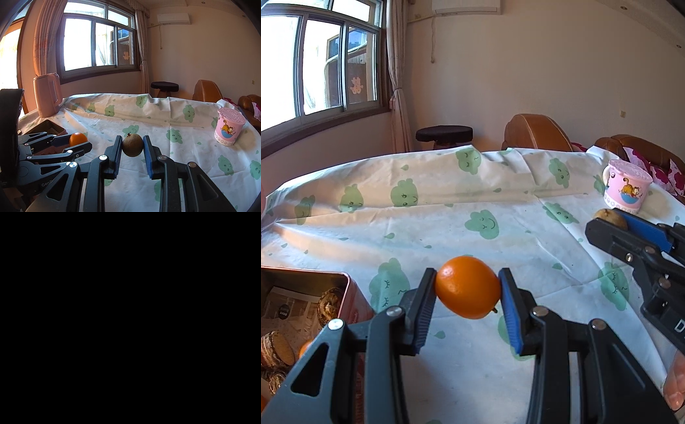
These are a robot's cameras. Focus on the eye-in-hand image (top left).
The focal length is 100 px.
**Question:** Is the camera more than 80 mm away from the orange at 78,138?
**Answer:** yes

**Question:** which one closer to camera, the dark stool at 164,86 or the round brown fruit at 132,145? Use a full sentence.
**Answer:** Measured from the camera, the closer of the dark stool at 164,86 and the round brown fruit at 132,145 is the round brown fruit.

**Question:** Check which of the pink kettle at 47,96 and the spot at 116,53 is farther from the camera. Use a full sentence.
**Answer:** Between the spot at 116,53 and the pink kettle at 47,96, the one that lies farther from the camera is the spot at 116,53.

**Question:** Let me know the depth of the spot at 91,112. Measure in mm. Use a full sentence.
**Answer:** Measured from the camera, the spot at 91,112 is 377 mm away.

